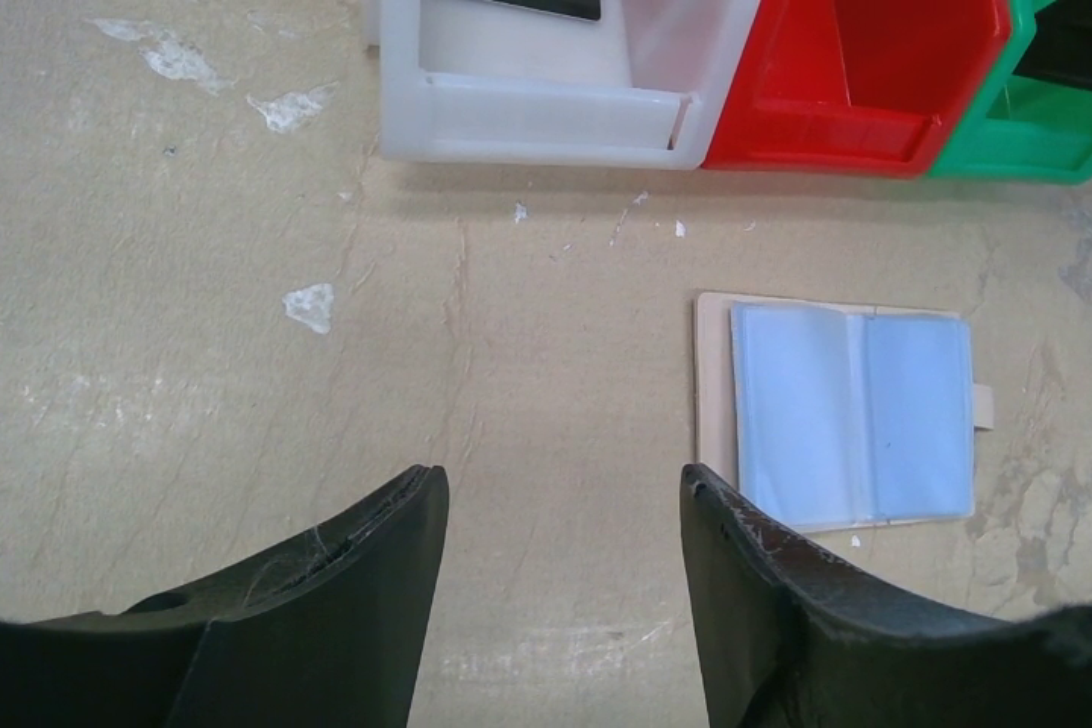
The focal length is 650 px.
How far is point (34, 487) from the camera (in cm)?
18.8
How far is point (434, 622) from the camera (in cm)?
22.7
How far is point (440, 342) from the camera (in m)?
0.237
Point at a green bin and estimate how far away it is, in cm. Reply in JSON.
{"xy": [1038, 132], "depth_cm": 30.6}
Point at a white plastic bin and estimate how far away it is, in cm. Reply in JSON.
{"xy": [516, 84], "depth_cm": 20.9}
